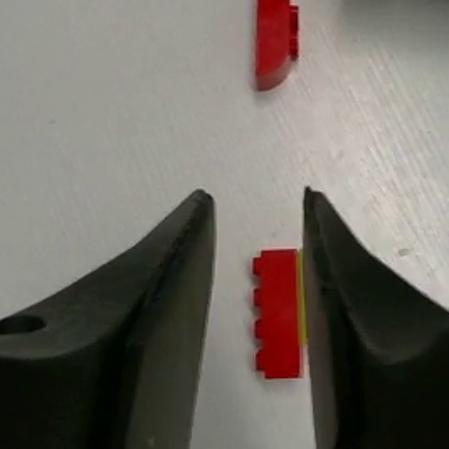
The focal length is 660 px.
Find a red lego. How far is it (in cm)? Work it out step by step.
Position in the image: (276, 298)
Edges: (275, 251), (278, 377)
Span in pixels = √((278 − 275)² + (377 − 251)²) = 126 px
Real span ≈ 6.2 cm
Depth = focal length × real span ÷ span in pixels = 660 × 6.2 ÷ 126 = 32.5 cm
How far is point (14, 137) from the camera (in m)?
0.392
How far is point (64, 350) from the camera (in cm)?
6.1
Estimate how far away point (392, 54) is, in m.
0.397
